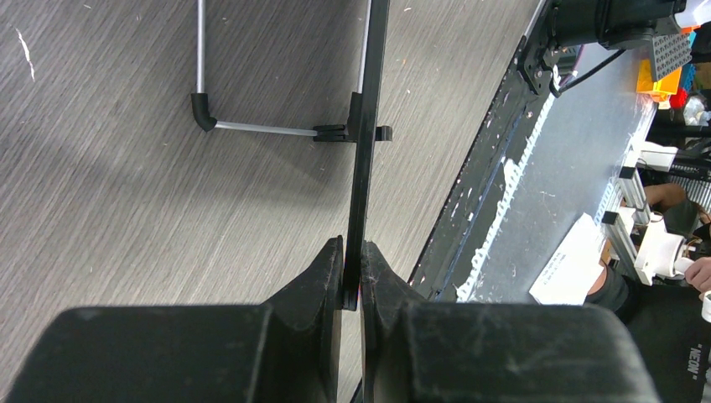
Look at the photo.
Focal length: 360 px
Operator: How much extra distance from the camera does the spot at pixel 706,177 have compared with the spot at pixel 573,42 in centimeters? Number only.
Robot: 240.3
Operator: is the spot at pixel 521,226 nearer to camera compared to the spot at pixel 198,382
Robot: no
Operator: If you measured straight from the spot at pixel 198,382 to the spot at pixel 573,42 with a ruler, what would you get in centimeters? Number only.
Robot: 60.0
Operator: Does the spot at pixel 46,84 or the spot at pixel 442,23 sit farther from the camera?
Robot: spot at pixel 442,23
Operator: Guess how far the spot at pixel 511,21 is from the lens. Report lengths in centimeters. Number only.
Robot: 46.0
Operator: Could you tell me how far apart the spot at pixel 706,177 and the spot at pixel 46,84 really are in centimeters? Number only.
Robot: 403.5
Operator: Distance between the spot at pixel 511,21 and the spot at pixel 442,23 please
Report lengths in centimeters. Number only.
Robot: 13.9
